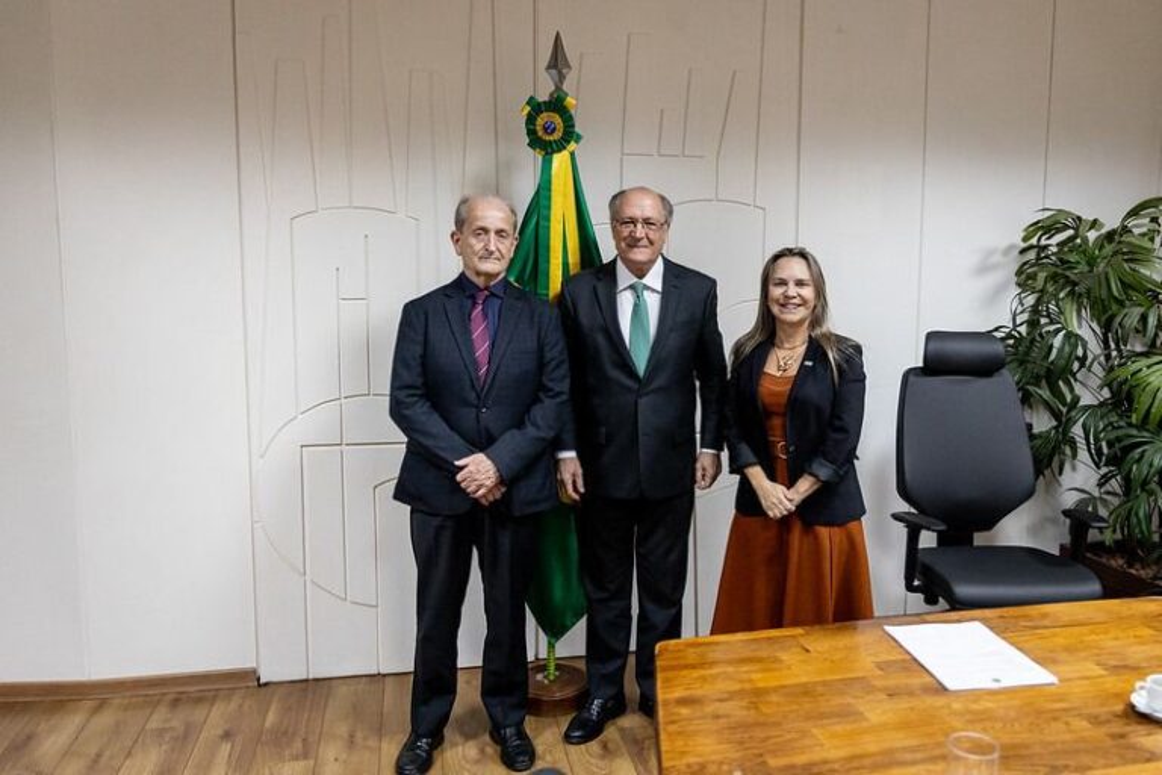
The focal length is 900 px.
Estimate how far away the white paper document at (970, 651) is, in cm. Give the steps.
Edge pixels: (883, 627), (1057, 682)
Physical size ~ 35.4 cm
Apparent size = sqrt((1057 - 883)**2 + (682 - 627)**2) = 182 px
Depth = focal length * physical size / apparent size = 900 * 35.4 / 182 = 175.1 cm
